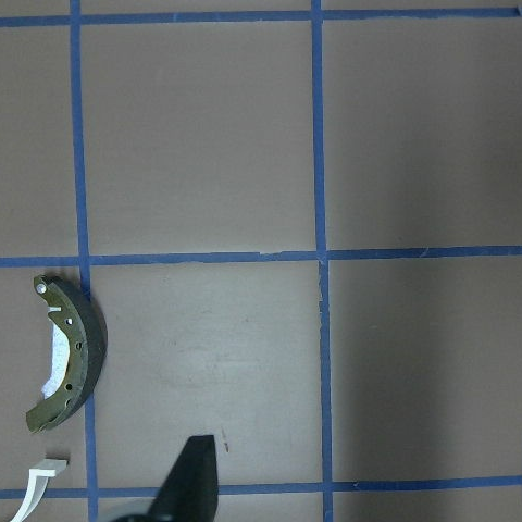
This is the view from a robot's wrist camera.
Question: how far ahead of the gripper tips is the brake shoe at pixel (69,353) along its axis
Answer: 13.0 inches

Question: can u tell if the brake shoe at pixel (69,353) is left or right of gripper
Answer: Left

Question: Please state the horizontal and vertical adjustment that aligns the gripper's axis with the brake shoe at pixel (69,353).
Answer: 10.7 inches left; 2.8 inches down

